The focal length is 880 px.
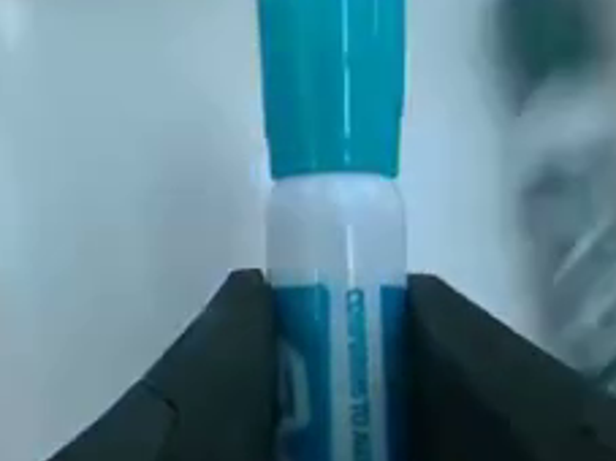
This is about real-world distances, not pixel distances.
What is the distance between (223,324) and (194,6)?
9.6 centimetres

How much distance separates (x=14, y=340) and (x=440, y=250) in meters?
0.080

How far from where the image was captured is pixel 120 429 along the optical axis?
67mm

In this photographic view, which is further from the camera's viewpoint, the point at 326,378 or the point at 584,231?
the point at 584,231

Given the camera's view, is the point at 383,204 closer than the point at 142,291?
Yes

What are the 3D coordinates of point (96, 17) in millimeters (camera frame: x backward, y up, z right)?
(-165, 41, -41)

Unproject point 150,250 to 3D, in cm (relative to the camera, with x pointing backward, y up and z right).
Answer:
(-16.2, -0.4, -2.9)

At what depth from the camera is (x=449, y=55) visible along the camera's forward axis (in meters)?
0.174

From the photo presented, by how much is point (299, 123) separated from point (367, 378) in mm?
27

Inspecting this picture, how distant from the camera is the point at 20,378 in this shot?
0.156 meters

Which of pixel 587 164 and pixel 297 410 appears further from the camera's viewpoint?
pixel 587 164

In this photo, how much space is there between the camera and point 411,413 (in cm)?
9.5

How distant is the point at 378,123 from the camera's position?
95 millimetres

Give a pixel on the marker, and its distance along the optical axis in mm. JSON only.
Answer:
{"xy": [332, 248], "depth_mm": 92}

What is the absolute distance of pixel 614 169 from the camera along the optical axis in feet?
0.583

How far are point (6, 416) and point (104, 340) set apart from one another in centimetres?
2.1

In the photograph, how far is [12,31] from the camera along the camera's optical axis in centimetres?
16.2

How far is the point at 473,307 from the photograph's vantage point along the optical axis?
9.6cm
